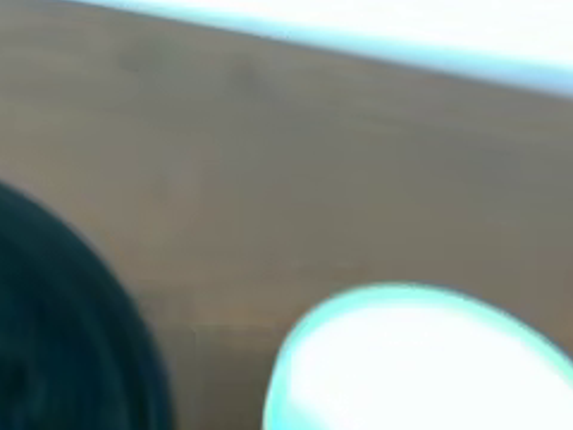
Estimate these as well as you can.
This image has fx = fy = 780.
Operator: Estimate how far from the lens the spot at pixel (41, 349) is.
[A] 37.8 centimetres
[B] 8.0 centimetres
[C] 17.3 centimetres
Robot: [A] 37.8 centimetres
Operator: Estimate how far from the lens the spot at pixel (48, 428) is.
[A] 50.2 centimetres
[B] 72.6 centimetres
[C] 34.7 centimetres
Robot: [C] 34.7 centimetres
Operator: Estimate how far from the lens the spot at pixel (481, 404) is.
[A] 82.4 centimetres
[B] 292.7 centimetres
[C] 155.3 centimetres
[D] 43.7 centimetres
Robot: [D] 43.7 centimetres
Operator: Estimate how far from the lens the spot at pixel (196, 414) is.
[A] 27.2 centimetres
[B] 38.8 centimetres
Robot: [B] 38.8 centimetres
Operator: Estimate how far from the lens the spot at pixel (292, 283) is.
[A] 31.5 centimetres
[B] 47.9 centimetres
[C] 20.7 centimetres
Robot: [B] 47.9 centimetres
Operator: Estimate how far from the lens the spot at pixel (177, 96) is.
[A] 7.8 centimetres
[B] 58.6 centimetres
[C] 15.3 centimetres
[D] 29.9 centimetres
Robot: [B] 58.6 centimetres
